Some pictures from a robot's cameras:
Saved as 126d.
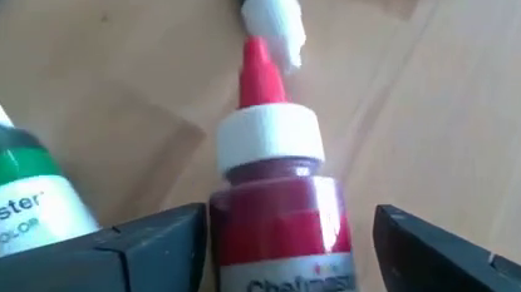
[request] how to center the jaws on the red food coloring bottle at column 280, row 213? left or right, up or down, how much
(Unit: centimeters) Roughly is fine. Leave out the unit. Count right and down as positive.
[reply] [-1, -1]
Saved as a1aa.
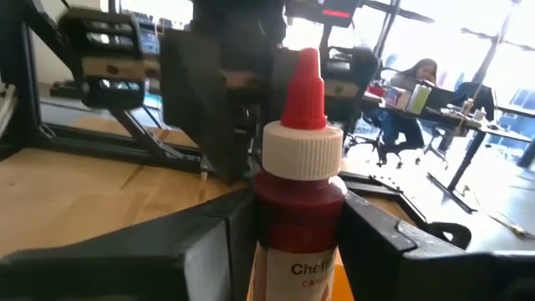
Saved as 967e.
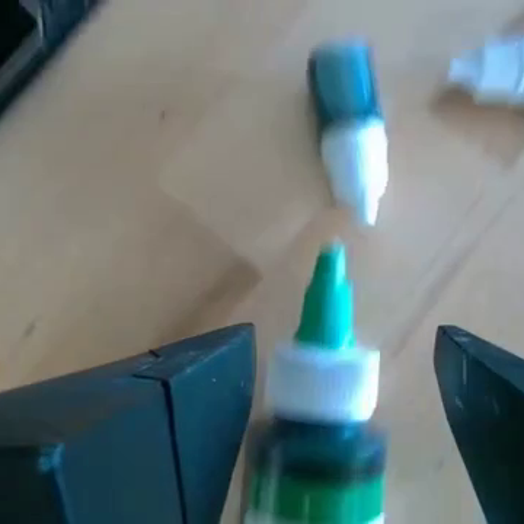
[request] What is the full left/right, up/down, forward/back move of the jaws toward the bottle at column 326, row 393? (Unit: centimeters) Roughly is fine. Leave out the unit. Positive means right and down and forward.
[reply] [-1, +1, +0]
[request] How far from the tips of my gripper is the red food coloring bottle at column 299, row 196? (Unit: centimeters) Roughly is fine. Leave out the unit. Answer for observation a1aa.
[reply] 3
